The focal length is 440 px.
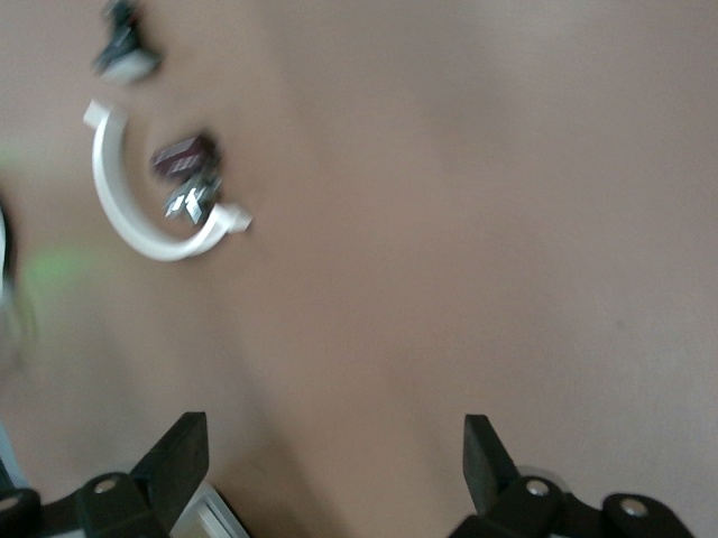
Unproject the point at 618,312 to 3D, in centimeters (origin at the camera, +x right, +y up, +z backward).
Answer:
(17.1, -2.6, -28.8)

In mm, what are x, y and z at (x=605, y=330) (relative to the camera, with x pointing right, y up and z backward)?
(165, -38, -294)

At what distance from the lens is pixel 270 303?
1.324 feet

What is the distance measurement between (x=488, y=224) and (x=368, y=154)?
0.104 metres

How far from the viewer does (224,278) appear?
0.419 metres

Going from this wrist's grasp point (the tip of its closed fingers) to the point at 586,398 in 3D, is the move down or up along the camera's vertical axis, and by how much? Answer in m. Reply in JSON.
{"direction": "down", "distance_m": 0.027}

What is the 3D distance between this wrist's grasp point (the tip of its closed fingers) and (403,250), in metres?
0.196

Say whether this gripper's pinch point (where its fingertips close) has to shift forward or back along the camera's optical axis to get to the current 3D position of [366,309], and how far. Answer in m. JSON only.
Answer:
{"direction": "forward", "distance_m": 0.200}

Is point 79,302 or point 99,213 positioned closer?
point 99,213

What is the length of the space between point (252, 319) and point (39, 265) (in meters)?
0.324

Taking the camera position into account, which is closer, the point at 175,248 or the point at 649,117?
the point at 649,117

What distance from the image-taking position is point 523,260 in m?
0.304

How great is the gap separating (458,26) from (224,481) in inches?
19.97

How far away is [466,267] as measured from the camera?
1.054 ft

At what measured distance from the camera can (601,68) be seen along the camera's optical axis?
10.19 inches

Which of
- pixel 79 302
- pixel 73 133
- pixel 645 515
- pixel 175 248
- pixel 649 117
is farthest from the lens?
pixel 79 302

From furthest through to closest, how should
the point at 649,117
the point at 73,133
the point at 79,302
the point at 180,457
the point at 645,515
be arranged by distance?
the point at 79,302 → the point at 73,133 → the point at 649,117 → the point at 180,457 → the point at 645,515

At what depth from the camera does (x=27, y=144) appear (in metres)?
0.489

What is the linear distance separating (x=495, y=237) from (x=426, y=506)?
252 mm

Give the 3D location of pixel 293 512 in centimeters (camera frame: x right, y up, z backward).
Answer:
(-7.4, -25.7, -46.4)

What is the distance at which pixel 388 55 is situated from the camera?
307 millimetres

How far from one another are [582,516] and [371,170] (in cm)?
27.2

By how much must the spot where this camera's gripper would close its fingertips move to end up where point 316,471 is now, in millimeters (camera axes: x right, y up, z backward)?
(-35, -136, -270)

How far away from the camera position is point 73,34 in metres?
0.421

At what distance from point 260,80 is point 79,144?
0.792 ft

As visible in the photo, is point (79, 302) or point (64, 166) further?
point (79, 302)

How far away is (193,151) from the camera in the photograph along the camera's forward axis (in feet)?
1.216
